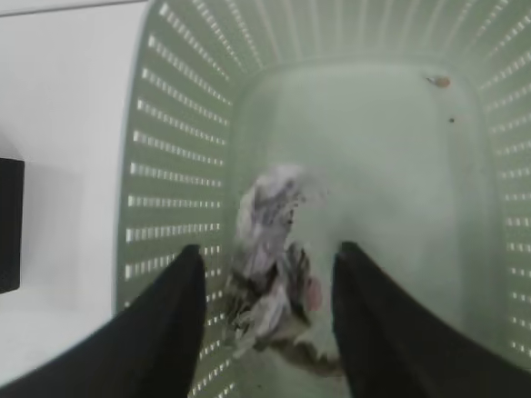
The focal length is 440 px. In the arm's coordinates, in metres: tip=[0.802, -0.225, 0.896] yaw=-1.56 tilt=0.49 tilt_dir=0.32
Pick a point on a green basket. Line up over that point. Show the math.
Green basket: pixel (174, 143)
Spot straight below the gripper: (293, 222)
Error right in the image ≈ -0.045 m
Error up in the image ≈ 0.035 m
Image right, in the arm's axes = (cos(yaw), sin(yaw)) = (cos(-1.56), sin(-1.56)) = (0.011, -1.000)
Image up, in the arm's axes = (-sin(yaw), cos(yaw)) = (1.000, 0.011)
Move = error right × image right + error up × image up = -0.045 × (0.011, -1.000) + 0.035 × (1.000, 0.011) = (0.035, 0.045) m
Target = tip + move = (0.802, -0.225) + (0.035, 0.045) = (0.837, -0.180) m
Length of the move = √(0.035² + 0.045²) = 0.057 m
Lined up to begin with (within 0.02 m)? 0.057 ≥ 0.02, so no
